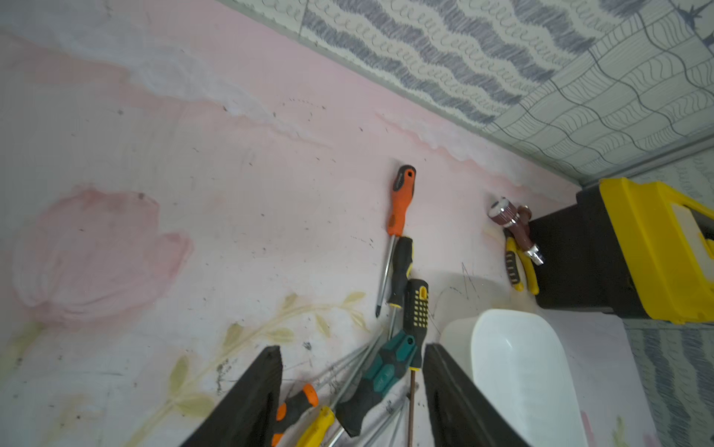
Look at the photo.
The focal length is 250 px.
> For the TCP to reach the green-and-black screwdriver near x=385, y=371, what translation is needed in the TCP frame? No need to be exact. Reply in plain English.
3 cm right, 15 cm down and 9 cm forward to reach the green-and-black screwdriver near x=385, y=371.
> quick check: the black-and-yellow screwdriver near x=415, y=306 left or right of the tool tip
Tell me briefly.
Hmm, right.
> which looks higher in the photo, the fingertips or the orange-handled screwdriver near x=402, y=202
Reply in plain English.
The orange-handled screwdriver near x=402, y=202 is higher in the photo.
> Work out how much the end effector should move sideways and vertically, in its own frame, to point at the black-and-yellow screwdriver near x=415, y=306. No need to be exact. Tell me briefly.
Move 7 cm right and 13 cm down.
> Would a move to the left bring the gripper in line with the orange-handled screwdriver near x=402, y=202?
nope
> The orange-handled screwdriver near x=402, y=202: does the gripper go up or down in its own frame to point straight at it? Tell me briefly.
Move down.
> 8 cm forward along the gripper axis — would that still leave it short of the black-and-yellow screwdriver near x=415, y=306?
yep
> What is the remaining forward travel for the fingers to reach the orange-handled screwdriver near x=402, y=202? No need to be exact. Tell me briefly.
Still 25 cm.
